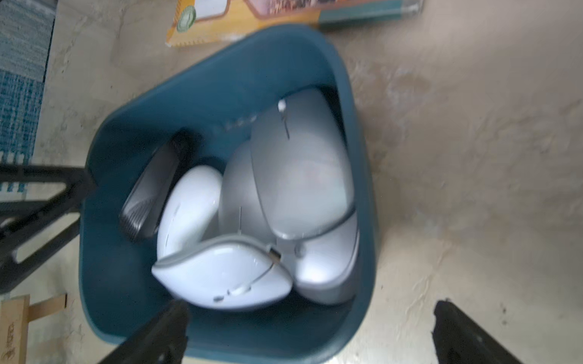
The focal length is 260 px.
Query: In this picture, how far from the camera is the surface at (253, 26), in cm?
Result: 22.6 cm
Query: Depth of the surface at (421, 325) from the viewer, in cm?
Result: 14.9 cm
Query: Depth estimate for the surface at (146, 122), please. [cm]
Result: 23.2 cm
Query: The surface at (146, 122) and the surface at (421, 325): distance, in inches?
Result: 10.0 in
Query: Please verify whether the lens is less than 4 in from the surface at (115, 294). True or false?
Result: False
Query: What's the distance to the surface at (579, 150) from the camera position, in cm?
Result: 11.7 cm
